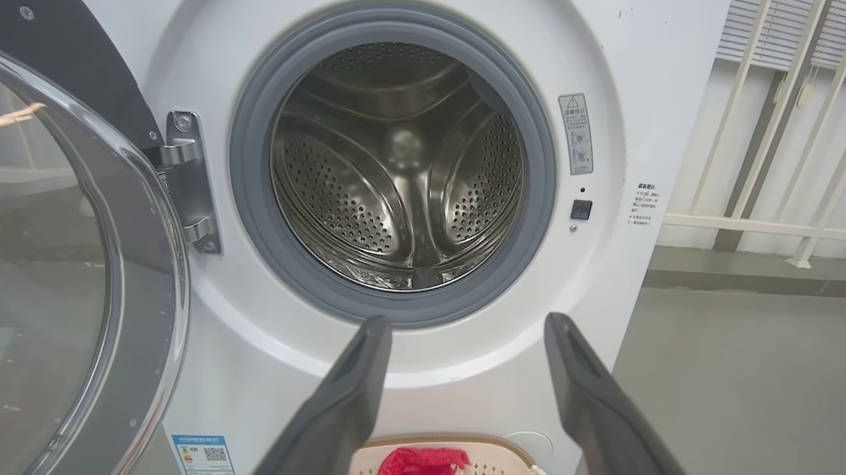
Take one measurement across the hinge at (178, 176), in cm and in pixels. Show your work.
Actual span ≈ 12.3 cm
Edges: (168, 117), (191, 243)
Span in pixels = √((191 - 168)² + (243 - 117)²) = 128 px
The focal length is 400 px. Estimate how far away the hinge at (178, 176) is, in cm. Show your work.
Distance = focal length × actual span / span in pixels = 400 × 12.3 / 128 = 38.4 cm
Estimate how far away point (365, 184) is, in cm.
79.0
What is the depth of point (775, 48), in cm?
131.2
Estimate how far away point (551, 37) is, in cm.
38.2
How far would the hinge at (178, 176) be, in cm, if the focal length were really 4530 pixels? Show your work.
Distance = focal length × actual span / span in pixels = 4530 × 12.3 / 128 = 435.3 cm
